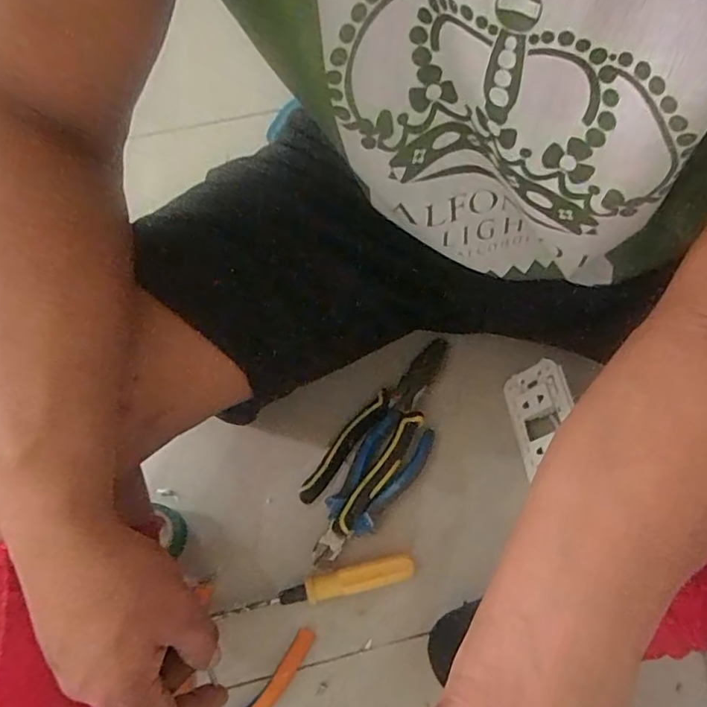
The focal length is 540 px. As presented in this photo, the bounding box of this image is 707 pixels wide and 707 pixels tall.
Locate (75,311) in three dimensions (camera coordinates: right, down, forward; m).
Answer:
(-0.141, -0.018, 0.290)

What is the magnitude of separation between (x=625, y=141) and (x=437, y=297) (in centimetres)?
26.3

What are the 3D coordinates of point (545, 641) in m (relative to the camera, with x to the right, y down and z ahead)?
(0.077, 0.115, 0.196)

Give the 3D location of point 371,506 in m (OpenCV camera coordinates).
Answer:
(0.017, 0.138, 0.462)

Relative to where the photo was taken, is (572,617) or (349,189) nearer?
(572,617)

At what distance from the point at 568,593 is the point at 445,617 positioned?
0.831 feet

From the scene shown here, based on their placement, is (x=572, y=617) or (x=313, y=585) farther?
(x=313, y=585)

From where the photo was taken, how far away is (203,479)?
503mm

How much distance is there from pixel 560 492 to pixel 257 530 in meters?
0.317

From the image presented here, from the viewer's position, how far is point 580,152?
27.3 centimetres

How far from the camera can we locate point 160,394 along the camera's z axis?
358 mm

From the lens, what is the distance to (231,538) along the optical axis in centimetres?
47.6

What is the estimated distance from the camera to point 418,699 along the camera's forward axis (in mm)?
409

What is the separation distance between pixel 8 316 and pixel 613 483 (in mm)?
298

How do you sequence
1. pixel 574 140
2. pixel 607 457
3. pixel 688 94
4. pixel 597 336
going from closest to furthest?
pixel 688 94
pixel 607 457
pixel 574 140
pixel 597 336

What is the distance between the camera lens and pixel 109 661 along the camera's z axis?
258 millimetres

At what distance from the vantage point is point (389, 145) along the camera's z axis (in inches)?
12.53

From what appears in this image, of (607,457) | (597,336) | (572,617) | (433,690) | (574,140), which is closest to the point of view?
(572,617)

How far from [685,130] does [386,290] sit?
29.5 centimetres

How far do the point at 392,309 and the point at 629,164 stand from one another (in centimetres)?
26.5

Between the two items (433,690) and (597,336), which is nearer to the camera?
(433,690)

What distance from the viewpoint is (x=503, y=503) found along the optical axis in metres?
0.493

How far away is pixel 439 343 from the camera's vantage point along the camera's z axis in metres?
0.551
